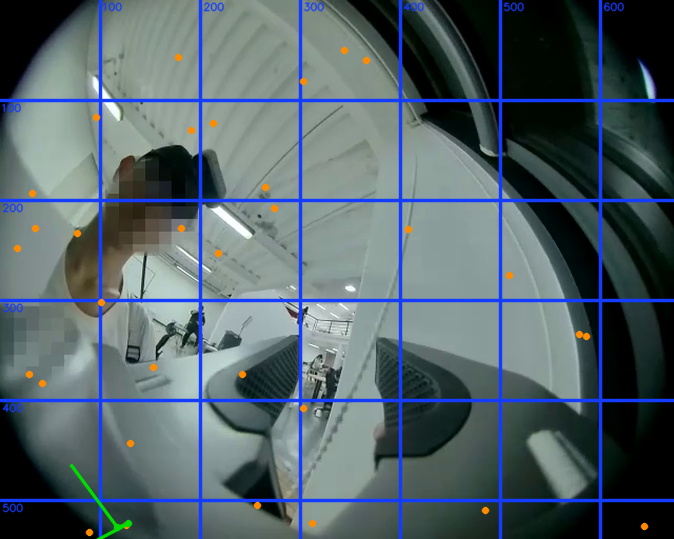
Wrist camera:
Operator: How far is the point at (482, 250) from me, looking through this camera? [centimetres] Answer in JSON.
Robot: {"estimate_cm": 13.3}
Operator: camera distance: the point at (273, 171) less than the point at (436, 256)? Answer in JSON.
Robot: {"estimate": false}
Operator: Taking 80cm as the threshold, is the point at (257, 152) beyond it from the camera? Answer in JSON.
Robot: {"estimate": true}
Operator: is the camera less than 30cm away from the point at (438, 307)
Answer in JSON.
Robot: {"estimate": true}
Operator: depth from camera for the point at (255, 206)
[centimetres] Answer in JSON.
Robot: {"estimate_cm": 170.4}
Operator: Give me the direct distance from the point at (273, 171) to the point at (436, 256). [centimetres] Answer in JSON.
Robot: {"estimate_cm": 156.9}
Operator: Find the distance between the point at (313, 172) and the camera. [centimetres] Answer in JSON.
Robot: {"estimate_cm": 121.6}
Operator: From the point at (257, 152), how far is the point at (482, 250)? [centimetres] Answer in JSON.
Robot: {"estimate_cm": 164.6}
